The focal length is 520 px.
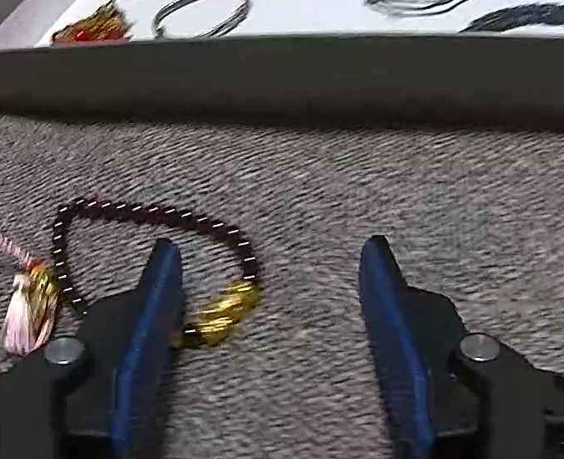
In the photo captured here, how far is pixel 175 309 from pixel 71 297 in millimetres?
48

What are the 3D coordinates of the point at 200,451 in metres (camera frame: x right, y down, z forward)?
(-0.018, 0.052, 0.109)

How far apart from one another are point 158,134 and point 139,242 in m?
0.047

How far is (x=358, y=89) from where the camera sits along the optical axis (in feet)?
0.509

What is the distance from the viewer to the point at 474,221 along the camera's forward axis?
13.4 cm

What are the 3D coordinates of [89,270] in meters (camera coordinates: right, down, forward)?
(-0.058, 0.014, 0.150)

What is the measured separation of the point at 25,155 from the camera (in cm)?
18.8

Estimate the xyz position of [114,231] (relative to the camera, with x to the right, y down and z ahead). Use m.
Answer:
(-0.053, 0.002, 0.158)

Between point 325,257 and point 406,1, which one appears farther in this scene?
point 406,1

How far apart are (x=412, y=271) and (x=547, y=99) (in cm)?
6.9

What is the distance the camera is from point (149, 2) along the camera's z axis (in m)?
0.249

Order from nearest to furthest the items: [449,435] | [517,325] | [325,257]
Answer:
[449,435], [517,325], [325,257]

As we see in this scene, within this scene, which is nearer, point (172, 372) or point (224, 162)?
point (172, 372)

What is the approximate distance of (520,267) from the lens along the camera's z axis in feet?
0.402

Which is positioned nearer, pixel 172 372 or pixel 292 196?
pixel 172 372

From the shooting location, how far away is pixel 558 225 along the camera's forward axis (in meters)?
0.127

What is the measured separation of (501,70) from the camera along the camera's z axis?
135 millimetres

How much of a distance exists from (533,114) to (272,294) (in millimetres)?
97

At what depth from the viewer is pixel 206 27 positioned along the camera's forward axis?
22.1 cm

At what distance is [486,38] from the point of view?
12.8cm

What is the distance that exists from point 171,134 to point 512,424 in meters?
0.148

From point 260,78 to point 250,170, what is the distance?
1.18 inches

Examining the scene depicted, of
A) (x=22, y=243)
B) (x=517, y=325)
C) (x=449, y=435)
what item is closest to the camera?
(x=449, y=435)
